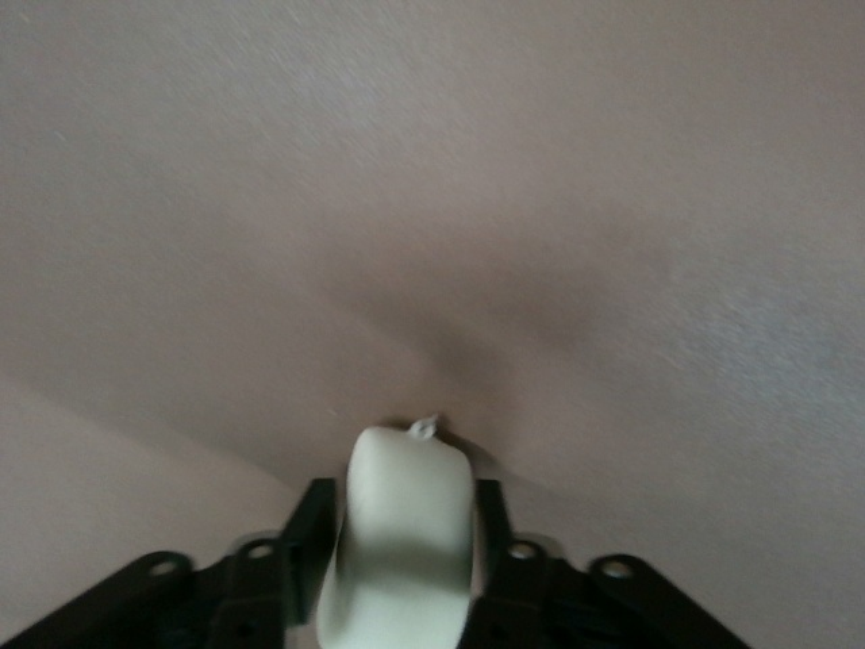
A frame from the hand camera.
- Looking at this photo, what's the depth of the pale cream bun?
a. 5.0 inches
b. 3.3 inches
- a.
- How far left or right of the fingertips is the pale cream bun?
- 0.1 inches right
